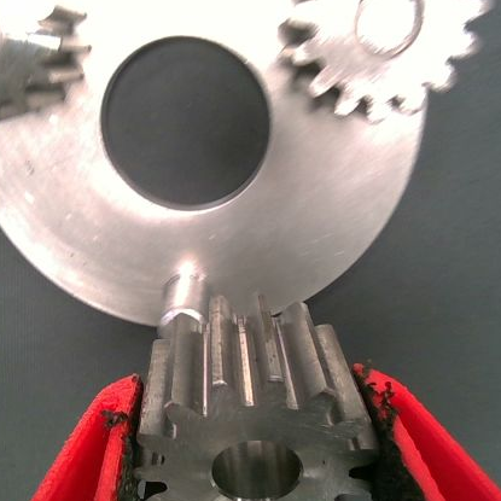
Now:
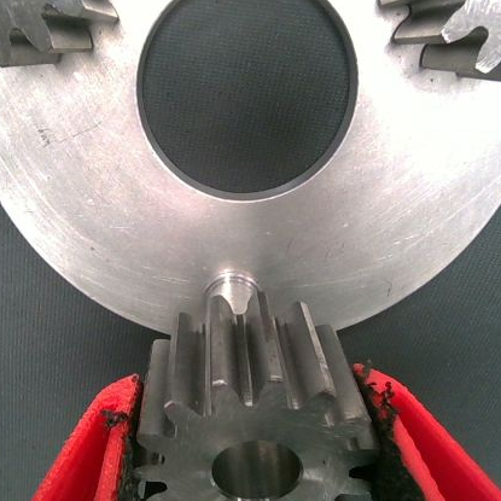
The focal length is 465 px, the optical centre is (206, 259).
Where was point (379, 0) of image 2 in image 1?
[281, 56]
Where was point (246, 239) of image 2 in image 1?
[195, 242]
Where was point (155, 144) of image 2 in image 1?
[119, 169]
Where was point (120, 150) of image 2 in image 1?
[90, 175]
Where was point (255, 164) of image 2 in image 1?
[199, 182]
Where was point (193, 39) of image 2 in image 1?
[143, 87]
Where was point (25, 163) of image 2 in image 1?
[16, 188]
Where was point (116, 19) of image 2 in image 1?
[81, 76]
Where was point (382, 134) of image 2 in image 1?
[295, 156]
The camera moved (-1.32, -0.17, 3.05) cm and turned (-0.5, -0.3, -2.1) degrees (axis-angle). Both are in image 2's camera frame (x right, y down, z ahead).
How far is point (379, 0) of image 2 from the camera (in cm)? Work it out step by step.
In image 1: (281, 56)
Lens distortion: small
Corrected for the turn = (281, 56) rotated by (0.5, 0.3, 2.1) degrees = (291, 54)
Parallax in x = 291 - 379 = -88 px
Pixels from centre = 291 - 206 = 85 px
Depth = (focal length * move right - pixels from centre * move ahead) / parallax = (465 * (-1.32) - 85 * 3.05) / (-88) = (-613.8 - 259.25) / (-88) = -873.05 / (-88) = 9.9 cm
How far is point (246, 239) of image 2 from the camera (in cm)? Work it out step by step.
In image 1: (195, 242)
Lens distortion: small
Corrected for the turn = (195, 242) rotated by (0.5, 0.3, 2.1) degrees = (198, 238)
Parallax in x = 198 - 246 = -48 px
Pixels from centre = 198 - 206 = -8 px
Depth = (focal length * move right - pixels from centre * move ahead) / parallax = (465 * (-1.32) - (-8) * 3.05) / (-48) = (-613.8 - (-24.4)) / (-48) = -589.4 / (-48) = 12.3 cm
